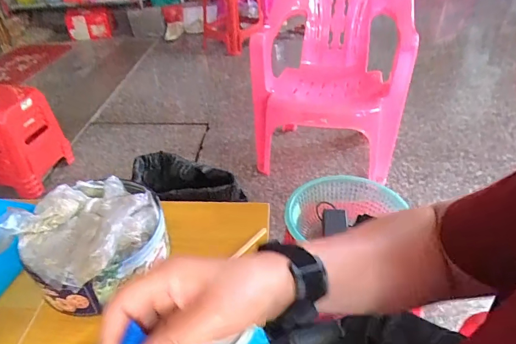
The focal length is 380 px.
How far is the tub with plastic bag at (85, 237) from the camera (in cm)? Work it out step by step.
Edges: (37, 283), (149, 190)
Actual span ≈ 19.8 cm
Span in the image = √((149 - 37)² + (283 - 190)²) = 146 px
Distance from the camera = focal length · actual span / span in the image = 380 · 19.8 / 146 = 51.5 cm
